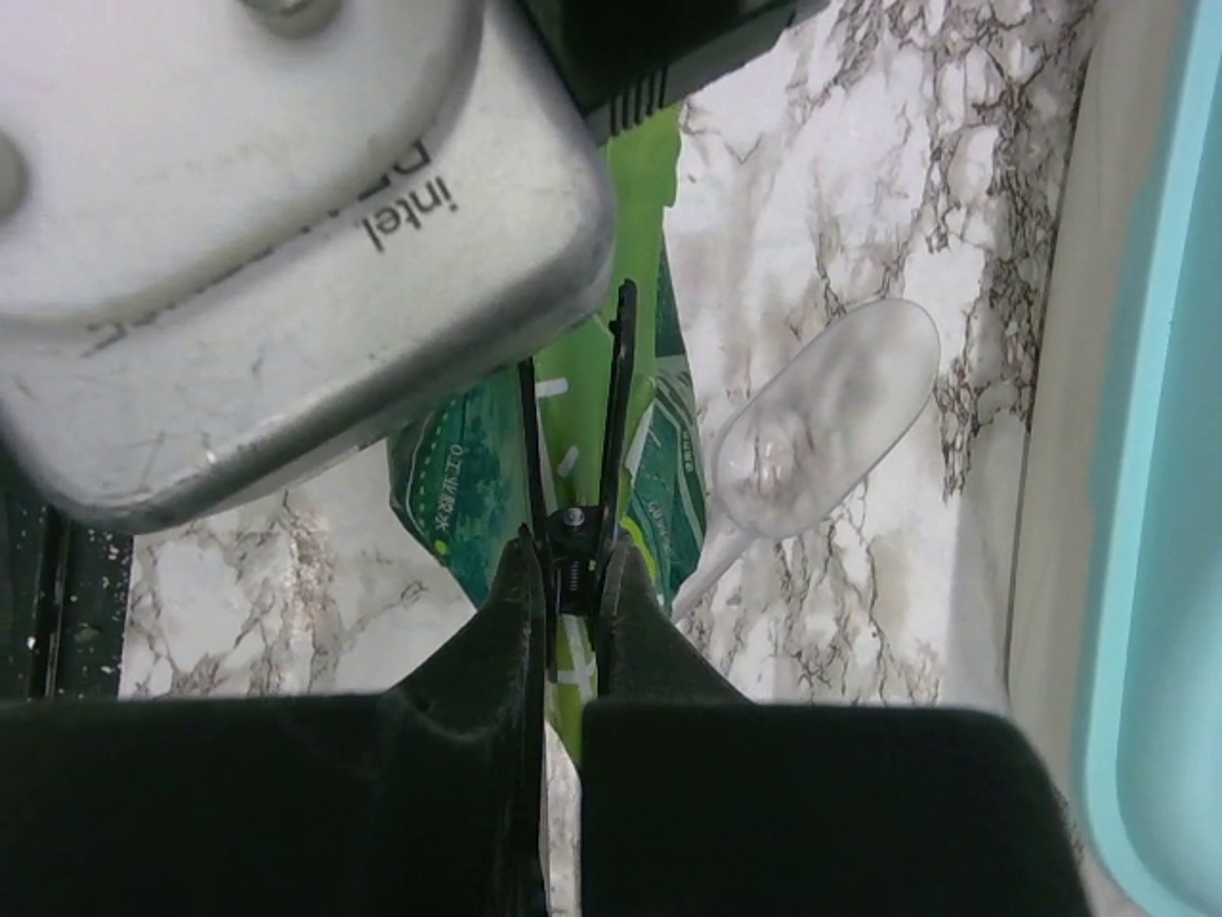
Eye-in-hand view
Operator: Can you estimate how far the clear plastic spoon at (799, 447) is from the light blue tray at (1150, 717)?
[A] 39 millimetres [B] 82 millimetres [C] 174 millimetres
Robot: [C]
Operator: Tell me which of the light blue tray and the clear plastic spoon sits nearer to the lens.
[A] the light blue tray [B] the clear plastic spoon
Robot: [A]
